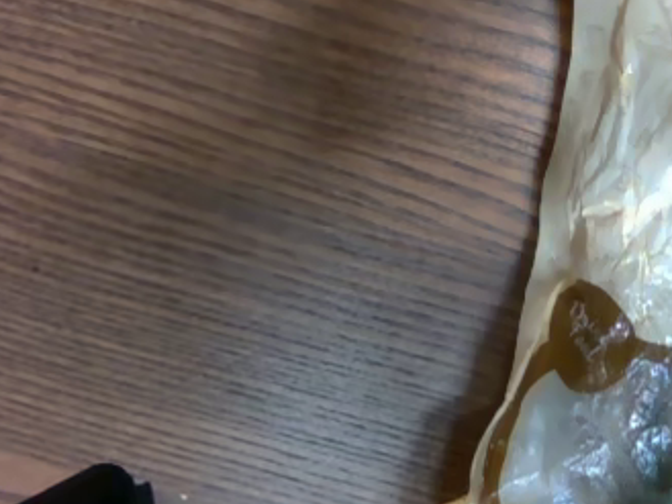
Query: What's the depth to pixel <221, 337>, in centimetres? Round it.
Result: 17 cm
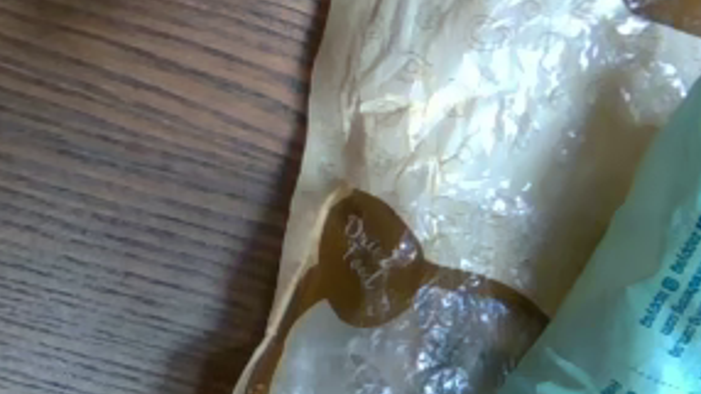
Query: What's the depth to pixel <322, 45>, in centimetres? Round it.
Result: 15 cm
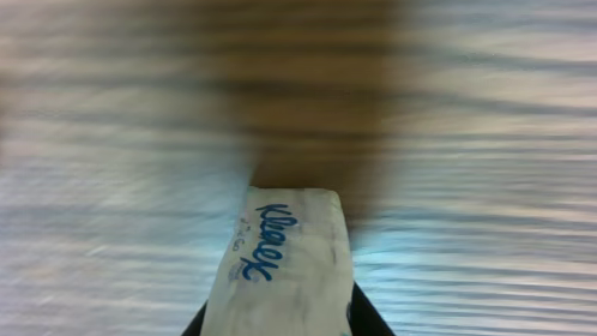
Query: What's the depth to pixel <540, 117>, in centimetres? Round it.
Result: 8 cm
